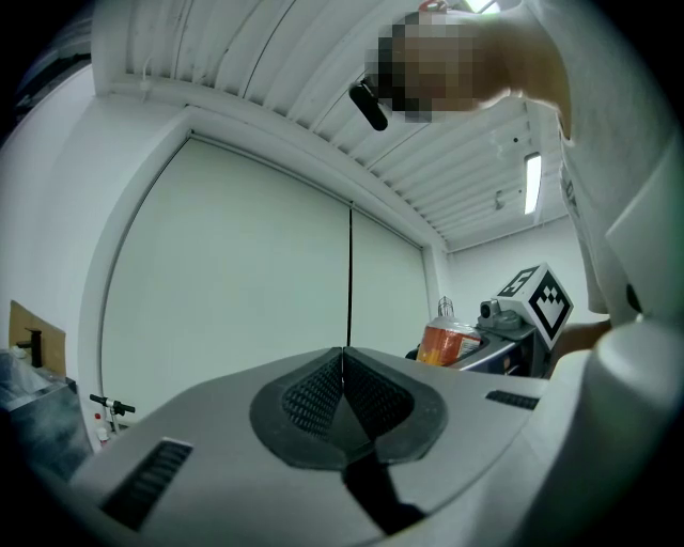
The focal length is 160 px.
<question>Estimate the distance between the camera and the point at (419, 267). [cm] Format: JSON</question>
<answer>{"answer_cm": 260}</answer>
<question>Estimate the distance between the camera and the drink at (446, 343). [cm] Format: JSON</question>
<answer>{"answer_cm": 14}</answer>
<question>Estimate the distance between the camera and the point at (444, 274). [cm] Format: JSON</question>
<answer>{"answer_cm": 284}</answer>
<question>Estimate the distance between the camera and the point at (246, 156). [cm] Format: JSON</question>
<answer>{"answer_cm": 108}</answer>
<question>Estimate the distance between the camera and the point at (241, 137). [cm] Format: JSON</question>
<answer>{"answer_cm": 95}</answer>
